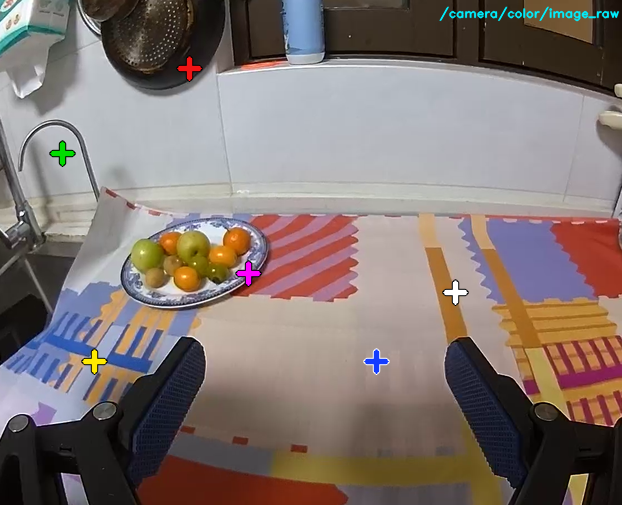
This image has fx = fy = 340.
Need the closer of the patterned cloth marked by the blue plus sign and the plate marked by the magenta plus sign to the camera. The patterned cloth is closer.
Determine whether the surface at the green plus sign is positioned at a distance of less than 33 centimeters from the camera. no
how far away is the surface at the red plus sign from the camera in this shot It's about 43.4 centimeters away.
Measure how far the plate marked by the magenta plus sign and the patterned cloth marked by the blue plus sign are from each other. It's about 19.9 centimeters.
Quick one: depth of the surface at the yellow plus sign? I'd estimate 32.2 centimeters.
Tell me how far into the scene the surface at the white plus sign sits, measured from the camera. Its depth is about 39.3 centimeters.
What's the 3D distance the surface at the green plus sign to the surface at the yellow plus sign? Roughly 50.1 centimeters.
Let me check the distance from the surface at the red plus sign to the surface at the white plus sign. Straight line: 48.6 centimeters.
